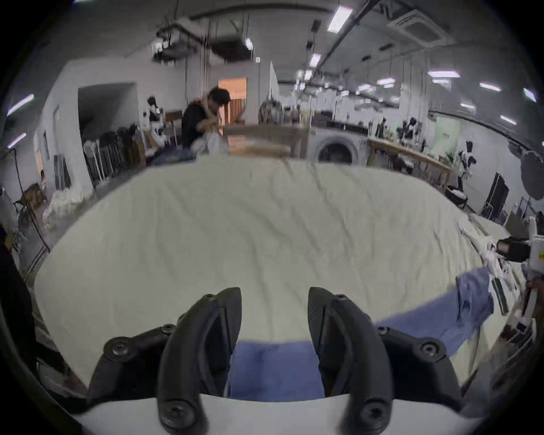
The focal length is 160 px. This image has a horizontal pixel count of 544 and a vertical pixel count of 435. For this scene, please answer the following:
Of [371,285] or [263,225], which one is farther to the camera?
[263,225]

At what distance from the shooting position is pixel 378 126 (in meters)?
5.051

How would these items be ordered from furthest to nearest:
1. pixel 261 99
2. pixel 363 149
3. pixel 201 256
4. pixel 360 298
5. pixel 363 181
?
pixel 261 99 > pixel 363 149 > pixel 363 181 > pixel 201 256 > pixel 360 298

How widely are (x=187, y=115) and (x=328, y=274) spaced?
1768 mm

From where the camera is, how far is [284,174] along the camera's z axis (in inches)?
27.47

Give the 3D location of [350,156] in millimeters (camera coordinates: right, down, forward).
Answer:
(774, -605, 1404)

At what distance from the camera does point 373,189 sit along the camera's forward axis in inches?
24.56

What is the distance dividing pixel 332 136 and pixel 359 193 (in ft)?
3.243

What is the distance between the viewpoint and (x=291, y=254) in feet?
1.069

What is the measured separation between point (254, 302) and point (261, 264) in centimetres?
7.9

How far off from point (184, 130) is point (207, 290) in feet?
5.535

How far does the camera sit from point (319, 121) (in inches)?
48.70

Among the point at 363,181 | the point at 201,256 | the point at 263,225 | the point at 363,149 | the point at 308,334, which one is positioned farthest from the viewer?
the point at 363,149

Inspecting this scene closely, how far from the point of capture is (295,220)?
41.7 cm

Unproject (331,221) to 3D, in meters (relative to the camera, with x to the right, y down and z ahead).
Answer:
(0.162, 0.009, 0.423)

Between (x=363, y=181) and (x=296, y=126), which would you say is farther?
(x=296, y=126)

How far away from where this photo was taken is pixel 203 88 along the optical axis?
4.243m

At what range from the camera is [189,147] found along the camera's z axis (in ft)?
4.719

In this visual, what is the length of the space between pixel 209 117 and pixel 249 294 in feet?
5.549

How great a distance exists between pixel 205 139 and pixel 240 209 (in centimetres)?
135.3

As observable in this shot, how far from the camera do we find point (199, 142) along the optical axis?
1.428m

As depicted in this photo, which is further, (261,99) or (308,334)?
(261,99)

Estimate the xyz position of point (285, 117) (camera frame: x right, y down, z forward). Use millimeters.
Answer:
(144, -1069, 1507)
